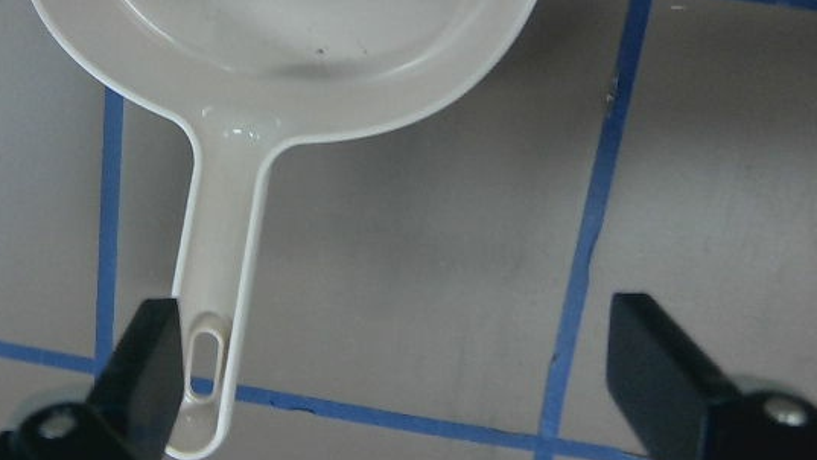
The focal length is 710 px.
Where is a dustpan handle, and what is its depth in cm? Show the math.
Location: (227, 195)
Endpoints: (192, 459), (236, 127)
Size in the image = √((236 - 192)² + (459 - 127)²) = 335 px
True size ≈ 12.5 cm
Distance from the camera = focal length × true size / size in the image = 710 × 12.5 / 335 = 26.5 cm
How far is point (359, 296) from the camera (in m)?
0.36
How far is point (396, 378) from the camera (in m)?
0.37
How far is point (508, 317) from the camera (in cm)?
35.4
